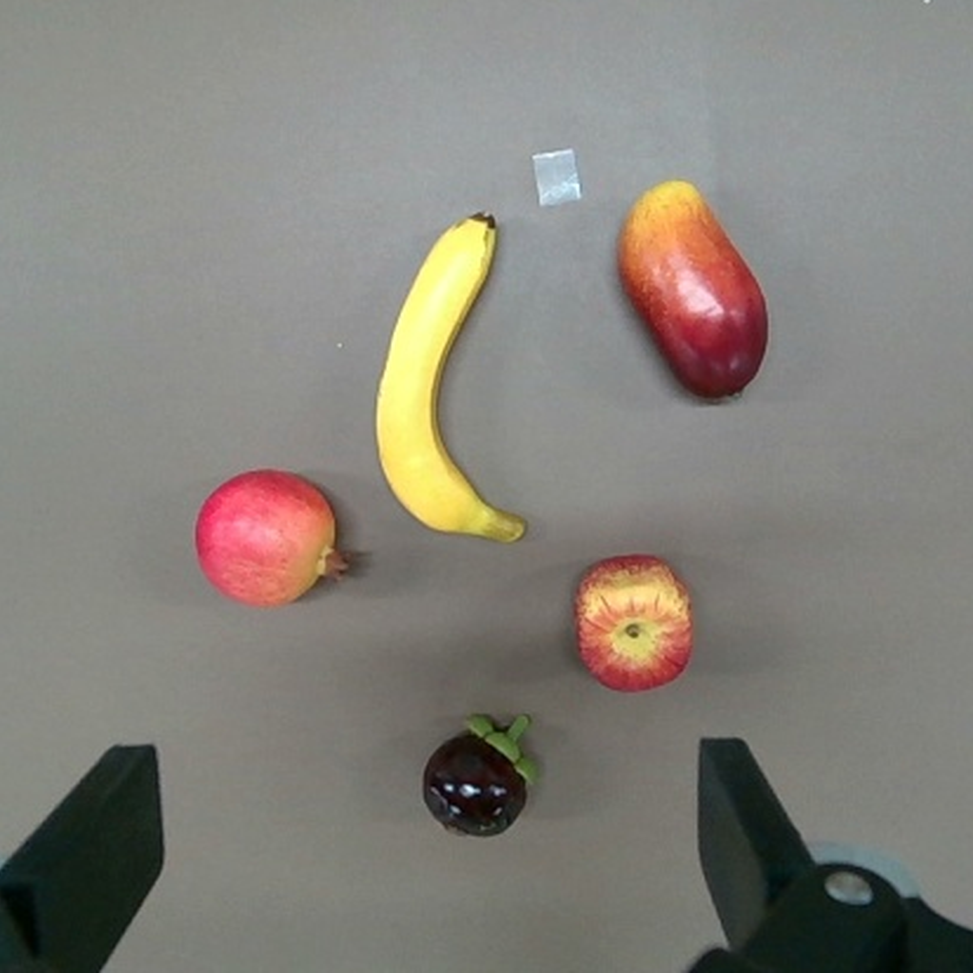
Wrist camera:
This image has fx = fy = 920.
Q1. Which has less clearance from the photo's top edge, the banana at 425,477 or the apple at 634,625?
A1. the banana

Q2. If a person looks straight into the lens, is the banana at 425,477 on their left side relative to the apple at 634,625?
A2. no

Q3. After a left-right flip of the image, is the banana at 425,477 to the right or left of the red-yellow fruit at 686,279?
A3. right

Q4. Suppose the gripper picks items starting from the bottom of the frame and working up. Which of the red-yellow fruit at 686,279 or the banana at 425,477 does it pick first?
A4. the banana

